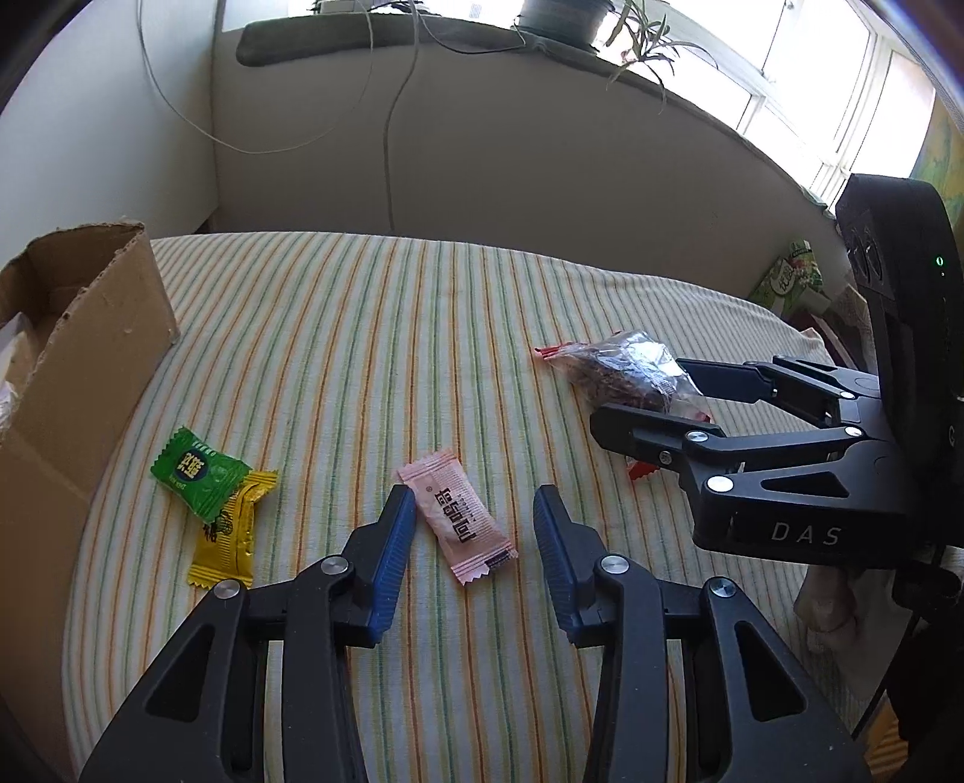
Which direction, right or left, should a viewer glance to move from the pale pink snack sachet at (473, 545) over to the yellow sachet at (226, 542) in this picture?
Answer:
Left.
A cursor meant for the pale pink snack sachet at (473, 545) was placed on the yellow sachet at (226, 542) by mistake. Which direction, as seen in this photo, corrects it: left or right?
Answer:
Right.
